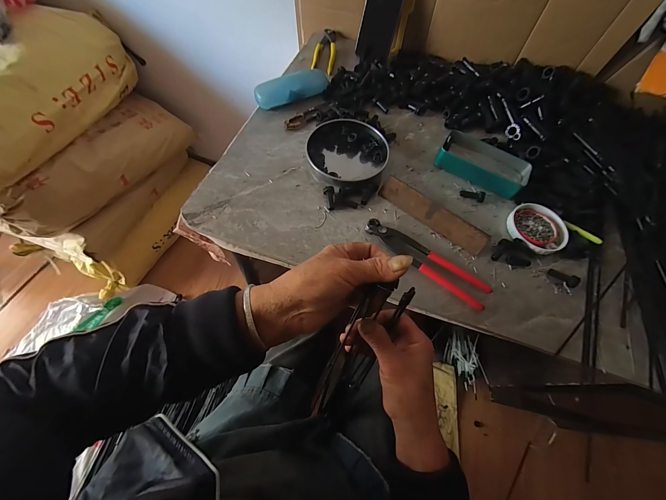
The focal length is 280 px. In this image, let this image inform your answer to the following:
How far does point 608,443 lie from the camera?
1.109 meters

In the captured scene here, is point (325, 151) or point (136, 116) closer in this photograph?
point (325, 151)

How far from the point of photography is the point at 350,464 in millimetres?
442

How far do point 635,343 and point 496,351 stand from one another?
0.627 metres

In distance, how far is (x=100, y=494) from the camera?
1.025ft

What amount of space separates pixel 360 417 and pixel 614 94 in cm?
85.1

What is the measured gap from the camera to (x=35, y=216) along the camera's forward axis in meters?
0.794

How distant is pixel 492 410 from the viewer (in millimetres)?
1068

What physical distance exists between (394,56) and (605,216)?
1.824 ft

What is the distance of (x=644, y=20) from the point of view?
0.506 m

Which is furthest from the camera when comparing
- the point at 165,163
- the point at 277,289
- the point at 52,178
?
the point at 165,163

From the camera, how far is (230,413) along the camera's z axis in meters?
0.452

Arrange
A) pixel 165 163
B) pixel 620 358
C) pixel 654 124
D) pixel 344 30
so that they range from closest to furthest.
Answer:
pixel 620 358 < pixel 654 124 < pixel 344 30 < pixel 165 163

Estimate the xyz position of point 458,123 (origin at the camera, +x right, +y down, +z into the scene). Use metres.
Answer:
(0.254, -0.256, 0.565)

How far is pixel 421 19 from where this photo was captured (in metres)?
0.635

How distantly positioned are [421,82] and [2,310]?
1744mm

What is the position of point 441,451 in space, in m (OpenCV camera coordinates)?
(0.104, 0.194, 0.269)

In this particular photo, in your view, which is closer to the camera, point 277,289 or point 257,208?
point 277,289

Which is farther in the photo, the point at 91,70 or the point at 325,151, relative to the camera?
the point at 91,70

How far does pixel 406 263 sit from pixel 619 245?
0.466 m

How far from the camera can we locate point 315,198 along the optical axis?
0.459 meters

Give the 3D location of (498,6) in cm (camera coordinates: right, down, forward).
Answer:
(33.9, -49.8, 57.1)

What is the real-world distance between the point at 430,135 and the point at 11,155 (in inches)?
39.18
